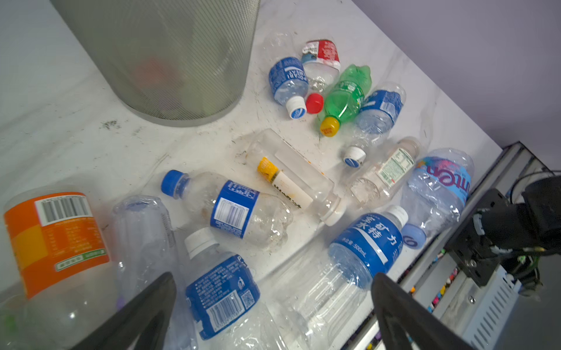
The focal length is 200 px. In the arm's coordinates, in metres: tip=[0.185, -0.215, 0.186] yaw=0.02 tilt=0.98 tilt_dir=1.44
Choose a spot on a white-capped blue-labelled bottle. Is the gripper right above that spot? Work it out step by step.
White-capped blue-labelled bottle: at (221, 291)
Going straight down, the gripper lands at: (250, 285)
Error right in the image ≈ -0.028 m
Error up in the image ≈ -0.004 m
Image right, in the arm's axes = (cos(yaw), sin(yaw)) = (cos(0.02), sin(0.02)) = (1.000, 0.020)
Image up, in the arm's axes = (-sin(yaw), cos(yaw)) = (-0.020, 1.000)
Move = error right × image right + error up × image up = -0.028 × (1.000, 0.020) + (-0.004) × (-0.020, 1.000) = (-0.028, -0.005) m
Target = tip + move = (0.185, -0.215) + (-0.028, -0.005) = (0.157, -0.220) m
Distance to move = √((-0.028)² + (-0.005)²) = 0.028 m
Lined up (within 0.02 m)? 0.028 ≥ 0.02, so no
